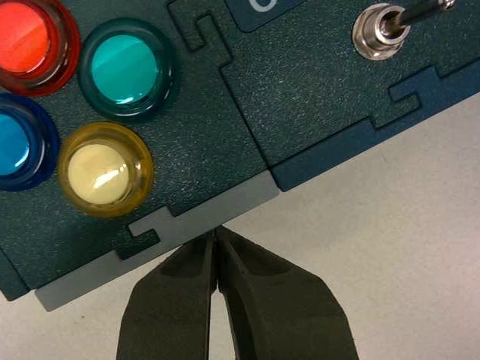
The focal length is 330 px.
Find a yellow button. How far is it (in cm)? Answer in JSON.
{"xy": [103, 169], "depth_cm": 10.7}
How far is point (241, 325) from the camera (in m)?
0.11
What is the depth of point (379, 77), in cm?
10.8
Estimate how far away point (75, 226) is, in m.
0.12
